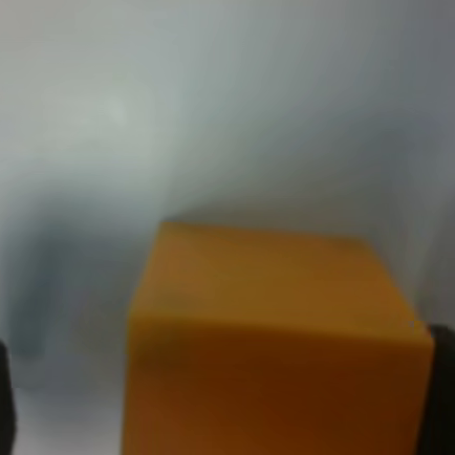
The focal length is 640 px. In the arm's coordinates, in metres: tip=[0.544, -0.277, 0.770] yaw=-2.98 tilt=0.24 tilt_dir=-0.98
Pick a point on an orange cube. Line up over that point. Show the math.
Orange cube: at (273, 330)
Where the gripper would land: (194, 363)
Error right in the image ≈ 0.012 m
Error up in the image ≈ 0.017 m
Image right, in the arm's axes = (cos(yaw), sin(yaw)) = (cos(-2.98), sin(-2.98)) = (-0.987, -0.161)
Image up, in the arm's axes = (-sin(yaw), cos(yaw)) = (0.161, -0.987)
Move = error right × image right + error up × image up = 0.012 × (-0.987, -0.161) + 0.017 × (0.161, -0.987) = (-0.009, -0.019) m
Target = tip + move = (0.544, -0.277) + (-0.009, -0.019) = (0.535, -0.296) m
Length of the move = √((-0.009)² + (-0.019)²) = 0.021 m
Lined up to begin with (within 0.02 m)? 0.021 ≥ 0.02, so no
